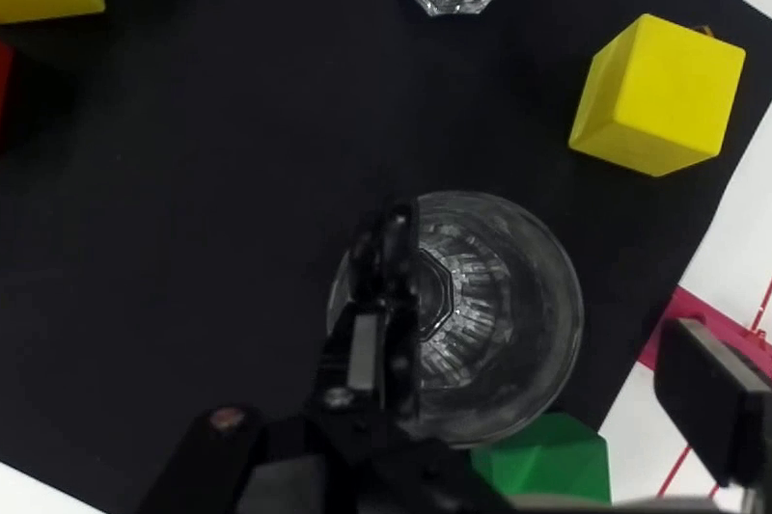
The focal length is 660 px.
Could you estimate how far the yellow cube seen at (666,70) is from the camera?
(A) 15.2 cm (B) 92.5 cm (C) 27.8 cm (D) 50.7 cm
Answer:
C
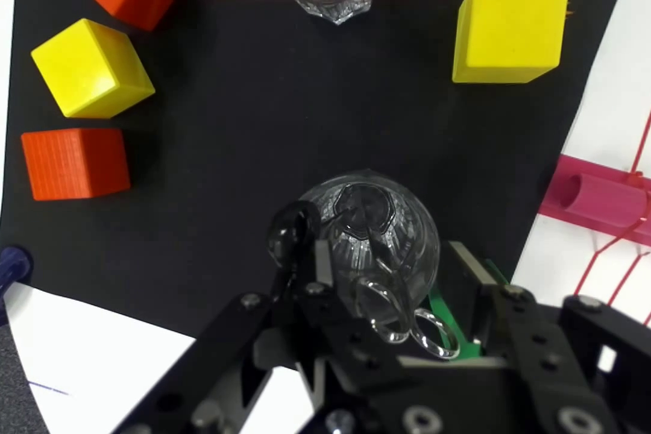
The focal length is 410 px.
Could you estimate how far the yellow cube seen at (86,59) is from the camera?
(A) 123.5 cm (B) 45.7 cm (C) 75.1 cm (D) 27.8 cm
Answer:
D
